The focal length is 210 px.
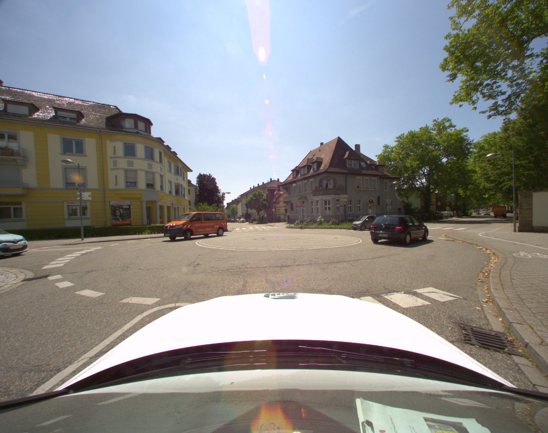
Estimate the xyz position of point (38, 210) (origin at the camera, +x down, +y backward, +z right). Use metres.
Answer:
(-0.48, -20.05, -23.37)

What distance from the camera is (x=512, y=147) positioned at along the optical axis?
15.2 metres

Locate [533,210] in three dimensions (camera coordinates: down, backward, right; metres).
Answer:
(-0.32, -13.82, 17.25)

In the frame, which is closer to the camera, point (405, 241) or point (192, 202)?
point (405, 241)

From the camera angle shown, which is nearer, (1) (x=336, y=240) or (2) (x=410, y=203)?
(1) (x=336, y=240)

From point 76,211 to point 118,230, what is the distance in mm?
12804

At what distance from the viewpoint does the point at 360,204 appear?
114 feet

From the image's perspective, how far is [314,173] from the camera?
34.2 metres

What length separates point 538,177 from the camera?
47.4 feet

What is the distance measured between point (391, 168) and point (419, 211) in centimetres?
1161

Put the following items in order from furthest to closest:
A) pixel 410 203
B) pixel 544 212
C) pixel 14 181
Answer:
pixel 410 203 → pixel 14 181 → pixel 544 212

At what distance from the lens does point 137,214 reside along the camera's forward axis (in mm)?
23836

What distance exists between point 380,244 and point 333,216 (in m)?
21.6

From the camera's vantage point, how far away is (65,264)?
289 inches

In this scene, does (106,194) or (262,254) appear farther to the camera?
(106,194)

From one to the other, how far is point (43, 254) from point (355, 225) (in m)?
22.2

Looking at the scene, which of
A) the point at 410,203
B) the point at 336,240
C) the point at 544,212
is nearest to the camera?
the point at 336,240

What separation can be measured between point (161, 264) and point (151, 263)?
21.7 inches

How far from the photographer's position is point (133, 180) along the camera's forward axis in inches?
922

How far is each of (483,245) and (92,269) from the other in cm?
1488

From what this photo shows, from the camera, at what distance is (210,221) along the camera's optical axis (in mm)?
15713

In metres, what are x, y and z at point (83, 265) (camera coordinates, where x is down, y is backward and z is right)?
(1.71, -7.11, -6.73)

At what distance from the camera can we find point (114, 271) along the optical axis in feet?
20.3
